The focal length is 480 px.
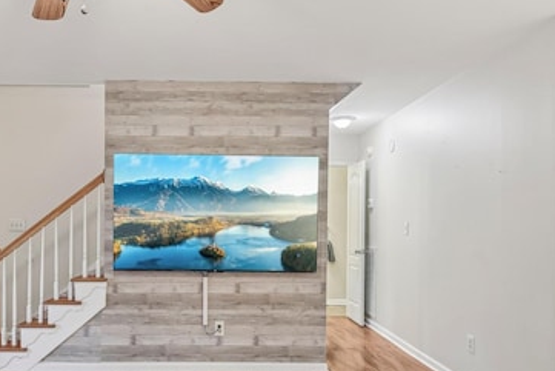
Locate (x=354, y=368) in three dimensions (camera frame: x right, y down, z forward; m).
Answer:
(0.66, 1.62, 4.29)

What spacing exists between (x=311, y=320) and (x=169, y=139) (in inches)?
78.4

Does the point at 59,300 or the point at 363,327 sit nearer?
the point at 59,300

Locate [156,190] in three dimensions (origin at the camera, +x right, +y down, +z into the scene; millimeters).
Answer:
(-1046, 43, 4043)

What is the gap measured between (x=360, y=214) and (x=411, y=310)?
1701 millimetres

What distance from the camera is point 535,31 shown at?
10.6 ft

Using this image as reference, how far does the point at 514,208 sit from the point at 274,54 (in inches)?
74.6

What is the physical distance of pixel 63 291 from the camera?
456 centimetres

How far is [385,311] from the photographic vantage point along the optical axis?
5.58m

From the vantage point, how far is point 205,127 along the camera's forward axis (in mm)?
4154

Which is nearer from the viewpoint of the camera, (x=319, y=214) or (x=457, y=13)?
(x=457, y=13)

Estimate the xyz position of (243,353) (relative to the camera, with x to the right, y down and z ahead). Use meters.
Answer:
(-0.30, 1.45, 4.08)

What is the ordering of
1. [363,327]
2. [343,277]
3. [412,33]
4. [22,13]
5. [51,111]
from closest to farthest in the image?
[22,13]
[412,33]
[51,111]
[363,327]
[343,277]

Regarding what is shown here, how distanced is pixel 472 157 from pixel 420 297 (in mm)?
1491

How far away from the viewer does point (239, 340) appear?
161 inches

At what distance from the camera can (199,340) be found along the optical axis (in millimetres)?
4029

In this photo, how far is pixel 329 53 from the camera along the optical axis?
11.5 feet

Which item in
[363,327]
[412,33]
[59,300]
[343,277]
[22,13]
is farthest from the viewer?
[343,277]

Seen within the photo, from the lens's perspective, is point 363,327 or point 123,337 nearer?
point 123,337

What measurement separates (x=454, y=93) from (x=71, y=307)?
3.61 m

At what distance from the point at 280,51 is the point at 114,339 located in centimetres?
269

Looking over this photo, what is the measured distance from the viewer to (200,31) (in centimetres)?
306

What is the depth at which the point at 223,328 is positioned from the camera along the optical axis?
4.06 meters
